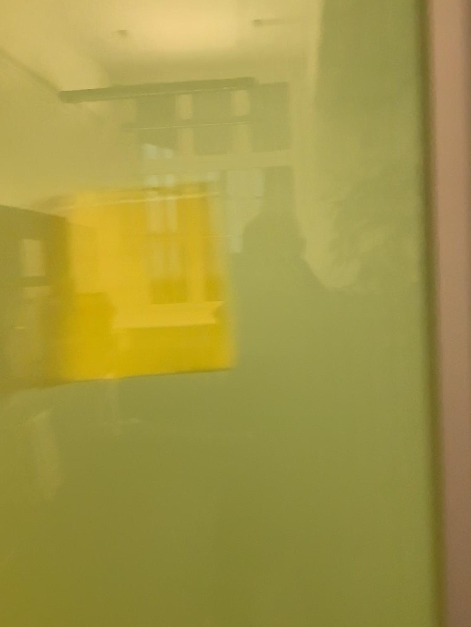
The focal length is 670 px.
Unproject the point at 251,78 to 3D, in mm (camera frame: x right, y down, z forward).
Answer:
(19, -273, 772)

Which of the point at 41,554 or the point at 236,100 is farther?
the point at 41,554

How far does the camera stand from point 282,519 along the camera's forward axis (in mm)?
810

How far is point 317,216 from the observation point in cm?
78

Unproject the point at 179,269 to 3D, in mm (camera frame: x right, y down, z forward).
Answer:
(-67, -53, 801)

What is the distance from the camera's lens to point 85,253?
81 centimetres

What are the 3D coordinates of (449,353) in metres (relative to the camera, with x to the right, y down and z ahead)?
(0.24, 0.05, 0.76)

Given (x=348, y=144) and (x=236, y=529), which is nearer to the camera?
(x=348, y=144)

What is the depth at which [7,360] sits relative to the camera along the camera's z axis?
827mm

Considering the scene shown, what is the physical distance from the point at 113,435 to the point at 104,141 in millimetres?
356

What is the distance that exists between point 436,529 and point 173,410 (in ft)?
1.13

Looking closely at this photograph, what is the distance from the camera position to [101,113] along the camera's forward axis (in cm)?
79

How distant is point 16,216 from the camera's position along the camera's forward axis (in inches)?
32.0

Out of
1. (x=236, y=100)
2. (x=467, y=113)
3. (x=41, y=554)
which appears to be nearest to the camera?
(x=467, y=113)

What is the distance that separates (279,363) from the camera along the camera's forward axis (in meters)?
0.80

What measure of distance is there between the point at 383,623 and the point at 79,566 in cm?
38

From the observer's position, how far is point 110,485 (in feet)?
2.71

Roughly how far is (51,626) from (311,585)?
334 mm

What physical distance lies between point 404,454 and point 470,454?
0.07 m

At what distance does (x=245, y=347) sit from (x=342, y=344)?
12 centimetres

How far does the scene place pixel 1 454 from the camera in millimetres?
835

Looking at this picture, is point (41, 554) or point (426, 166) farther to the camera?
point (41, 554)

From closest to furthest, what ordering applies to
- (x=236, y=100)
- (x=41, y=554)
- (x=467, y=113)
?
(x=467, y=113), (x=236, y=100), (x=41, y=554)
